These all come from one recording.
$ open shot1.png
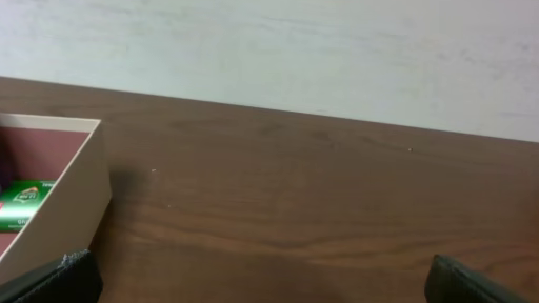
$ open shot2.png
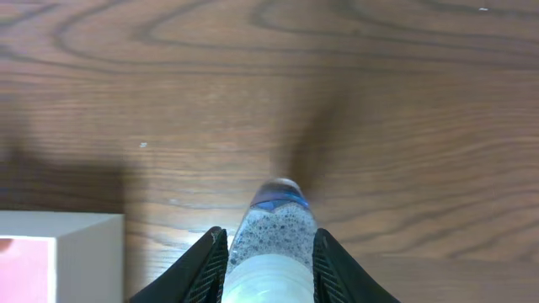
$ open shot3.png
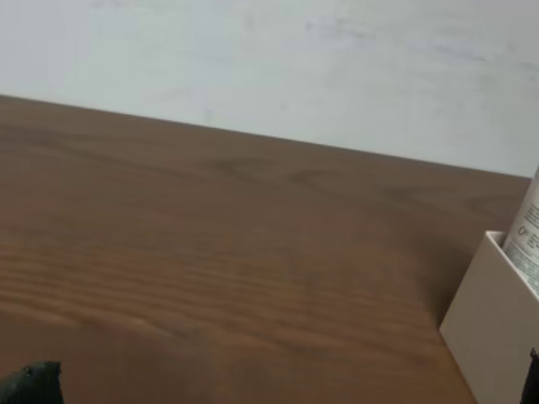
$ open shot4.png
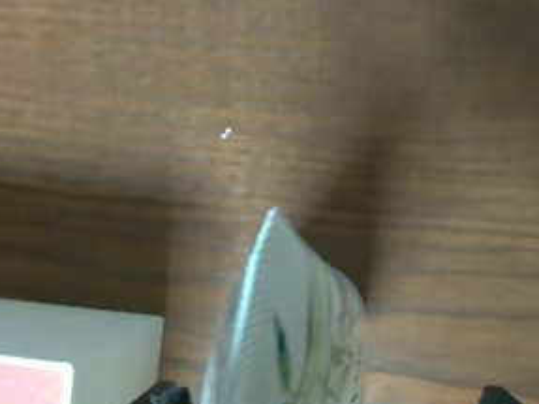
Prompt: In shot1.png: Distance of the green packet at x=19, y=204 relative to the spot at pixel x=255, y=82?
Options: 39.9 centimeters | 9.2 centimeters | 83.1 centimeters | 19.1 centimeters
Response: 39.9 centimeters

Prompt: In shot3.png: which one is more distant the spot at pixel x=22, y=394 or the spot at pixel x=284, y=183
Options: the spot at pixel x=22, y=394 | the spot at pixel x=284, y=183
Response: the spot at pixel x=284, y=183

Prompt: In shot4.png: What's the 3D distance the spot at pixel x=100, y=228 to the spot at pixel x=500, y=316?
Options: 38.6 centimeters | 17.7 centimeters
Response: 17.7 centimeters

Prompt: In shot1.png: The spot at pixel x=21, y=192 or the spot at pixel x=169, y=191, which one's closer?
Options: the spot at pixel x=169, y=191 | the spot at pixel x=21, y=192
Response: the spot at pixel x=21, y=192

